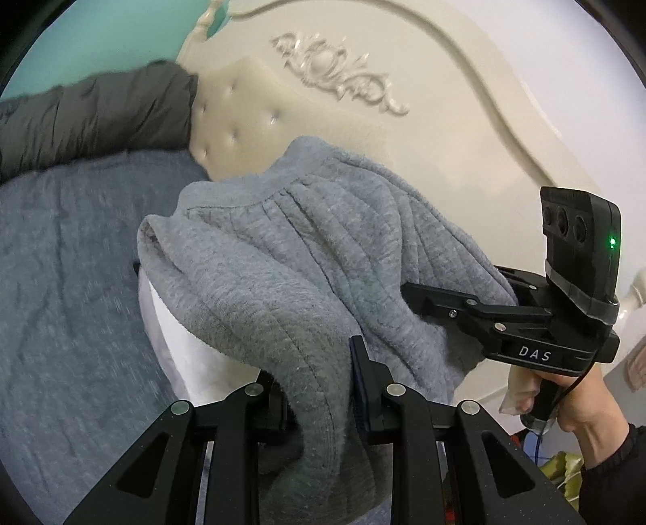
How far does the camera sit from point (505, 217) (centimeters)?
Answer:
approximately 27.7 centimeters
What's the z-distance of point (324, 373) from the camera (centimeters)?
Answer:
approximately 8.3 centimeters
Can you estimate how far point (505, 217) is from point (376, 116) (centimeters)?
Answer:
approximately 25.1 centimeters
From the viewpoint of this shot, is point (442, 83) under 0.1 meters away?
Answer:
no
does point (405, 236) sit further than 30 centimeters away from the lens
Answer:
no
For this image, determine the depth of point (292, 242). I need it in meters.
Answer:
approximately 0.150 meters
